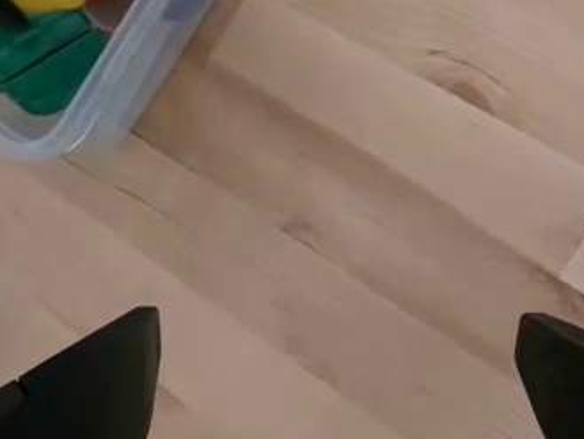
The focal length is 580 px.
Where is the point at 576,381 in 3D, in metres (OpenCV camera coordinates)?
(0.045, 0.026, 0.091)

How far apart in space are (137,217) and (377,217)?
0.385 ft

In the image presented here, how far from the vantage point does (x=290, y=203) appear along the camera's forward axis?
0.268m

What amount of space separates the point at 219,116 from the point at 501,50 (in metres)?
0.132

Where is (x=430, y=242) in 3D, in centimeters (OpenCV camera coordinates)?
(6.1, 1.0, 25.3)

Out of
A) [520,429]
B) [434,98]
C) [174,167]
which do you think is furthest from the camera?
[174,167]

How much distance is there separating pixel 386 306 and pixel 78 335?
0.152m

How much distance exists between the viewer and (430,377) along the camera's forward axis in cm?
24.6

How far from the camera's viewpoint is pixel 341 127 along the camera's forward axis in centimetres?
26.7

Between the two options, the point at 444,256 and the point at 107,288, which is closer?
the point at 444,256

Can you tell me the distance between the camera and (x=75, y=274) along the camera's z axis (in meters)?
0.287

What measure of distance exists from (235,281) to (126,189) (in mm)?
73

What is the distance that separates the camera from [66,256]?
11.38 inches

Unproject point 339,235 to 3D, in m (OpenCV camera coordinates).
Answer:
(0.022, 0.007, 0.261)

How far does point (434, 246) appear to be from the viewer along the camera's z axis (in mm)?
252

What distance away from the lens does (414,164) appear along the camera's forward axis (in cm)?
25.8

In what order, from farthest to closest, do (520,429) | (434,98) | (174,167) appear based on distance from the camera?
(174,167) → (434,98) → (520,429)

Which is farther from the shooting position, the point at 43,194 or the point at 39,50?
the point at 43,194

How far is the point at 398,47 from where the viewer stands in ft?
0.874

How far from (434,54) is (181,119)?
0.405ft

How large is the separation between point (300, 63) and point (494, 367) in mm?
162

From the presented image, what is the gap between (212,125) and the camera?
0.281m
